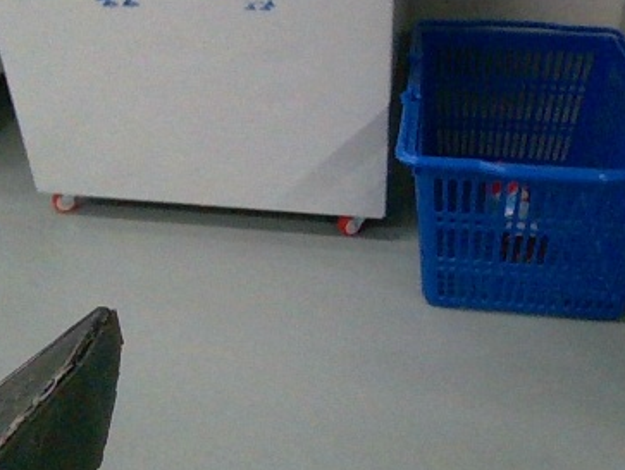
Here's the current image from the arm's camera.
The camera's distance to the spot at pixel [95, 441] comes out to 3.8 in.
Along the camera's viewing axis, the spot at pixel [544, 310] is 33.5 in out.
When the spot at pixel [123, 9] and the spot at pixel [544, 157] are compared by camera distance, the farther is the spot at pixel [544, 157].
The camera sees the spot at pixel [438, 228] at a depth of 33.1 in.
The spot at pixel [95, 441] and the spot at pixel [544, 157] sit about 45.3 in from each other.
The spot at pixel [434, 59] is at a depth of 42.9 in.
